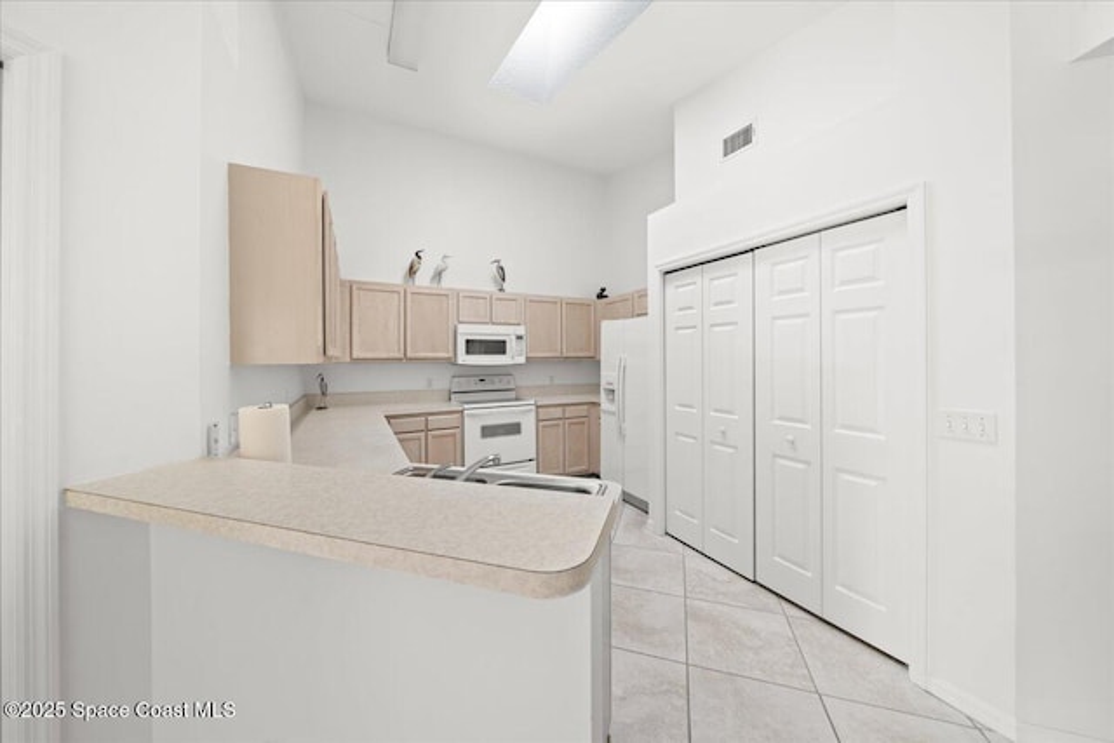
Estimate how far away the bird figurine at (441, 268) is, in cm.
466.4
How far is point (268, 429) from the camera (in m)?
1.428
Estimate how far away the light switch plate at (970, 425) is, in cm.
167.7
